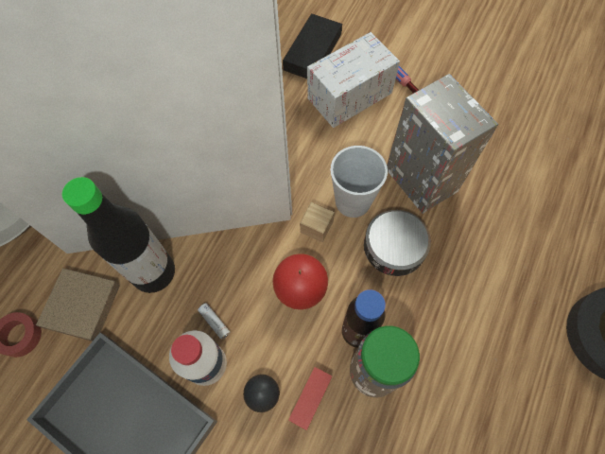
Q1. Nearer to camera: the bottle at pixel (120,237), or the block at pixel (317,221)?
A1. The bottle.

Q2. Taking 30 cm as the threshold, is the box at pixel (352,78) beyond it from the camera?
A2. Yes.

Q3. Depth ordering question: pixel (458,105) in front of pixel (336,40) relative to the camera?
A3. Yes.

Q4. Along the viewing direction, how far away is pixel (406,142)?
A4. 61.7 cm.

